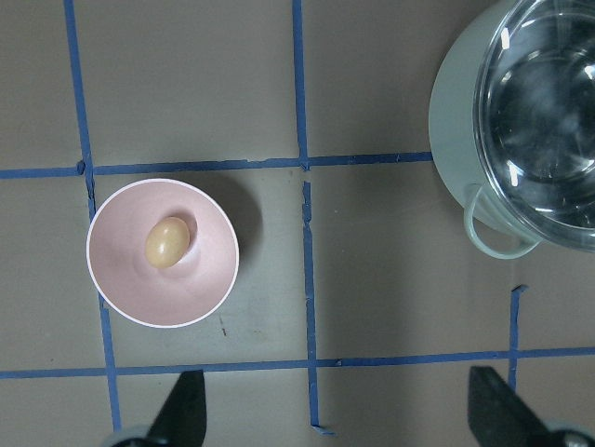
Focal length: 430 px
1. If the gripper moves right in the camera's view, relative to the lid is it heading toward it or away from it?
Toward it.
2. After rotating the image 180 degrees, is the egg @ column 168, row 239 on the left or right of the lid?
Right.
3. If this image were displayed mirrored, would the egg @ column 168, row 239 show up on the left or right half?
Right.
